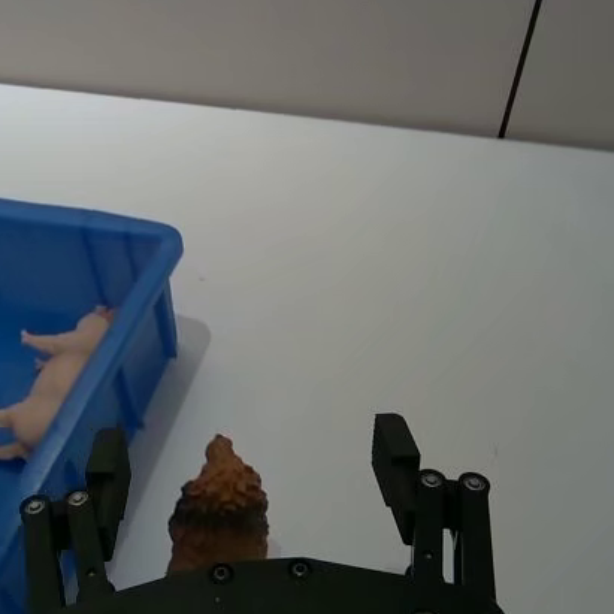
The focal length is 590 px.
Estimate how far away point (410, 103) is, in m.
0.472
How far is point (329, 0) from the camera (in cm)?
44.0
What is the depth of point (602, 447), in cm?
26.4
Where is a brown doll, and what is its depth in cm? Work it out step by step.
Location: (217, 511)
Edge pixels: (177, 503), (268, 503)
Size in pixels = 268 - 177 = 91 px
Actual size: about 3.0 cm
Distance from the camera = focal length * actual size / size in pixels = 590 * 3.0 / 91 = 19.5 cm
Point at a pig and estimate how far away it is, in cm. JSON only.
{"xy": [57, 375], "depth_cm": 27.6}
